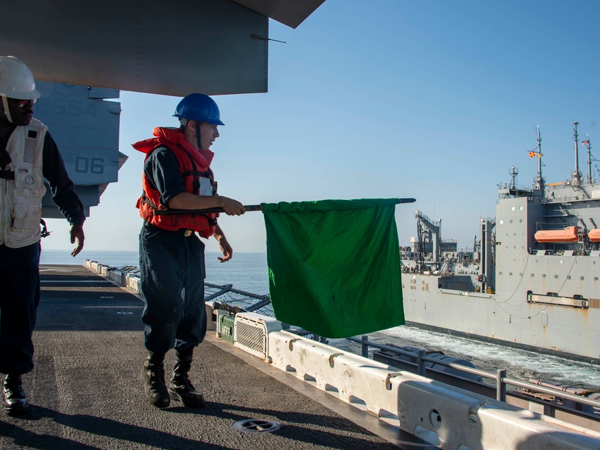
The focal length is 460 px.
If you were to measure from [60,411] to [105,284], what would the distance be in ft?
51.2

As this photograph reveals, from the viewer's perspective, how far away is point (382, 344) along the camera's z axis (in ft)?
14.0

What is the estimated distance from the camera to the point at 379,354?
7.32 metres

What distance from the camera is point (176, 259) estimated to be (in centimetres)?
287

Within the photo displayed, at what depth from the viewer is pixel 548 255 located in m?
29.3

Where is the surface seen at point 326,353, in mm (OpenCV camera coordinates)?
(197, 944, 3423)

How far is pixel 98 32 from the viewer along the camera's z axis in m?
4.02

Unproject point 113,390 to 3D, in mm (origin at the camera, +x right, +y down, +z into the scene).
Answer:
(-1225, 1084, 3069)

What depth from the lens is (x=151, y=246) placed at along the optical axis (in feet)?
9.24

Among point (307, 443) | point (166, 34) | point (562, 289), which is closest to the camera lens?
point (307, 443)

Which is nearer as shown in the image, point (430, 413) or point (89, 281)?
point (430, 413)

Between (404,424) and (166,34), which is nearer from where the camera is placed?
(404,424)

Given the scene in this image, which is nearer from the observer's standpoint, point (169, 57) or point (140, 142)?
point (140, 142)

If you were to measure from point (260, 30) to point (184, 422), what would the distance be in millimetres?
3482

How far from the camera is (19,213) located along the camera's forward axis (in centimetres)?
251

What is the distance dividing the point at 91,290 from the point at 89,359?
36.2 ft

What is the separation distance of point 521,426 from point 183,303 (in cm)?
194

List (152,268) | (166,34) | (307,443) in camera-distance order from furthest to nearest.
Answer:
(166,34) → (152,268) → (307,443)

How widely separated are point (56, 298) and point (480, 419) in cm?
1118

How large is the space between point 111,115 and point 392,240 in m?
18.1

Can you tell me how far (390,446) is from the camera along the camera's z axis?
2.27 m

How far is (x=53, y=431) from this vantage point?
7.51 ft

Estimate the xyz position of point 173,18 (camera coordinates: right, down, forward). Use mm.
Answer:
(-1121, -1837, 4155)
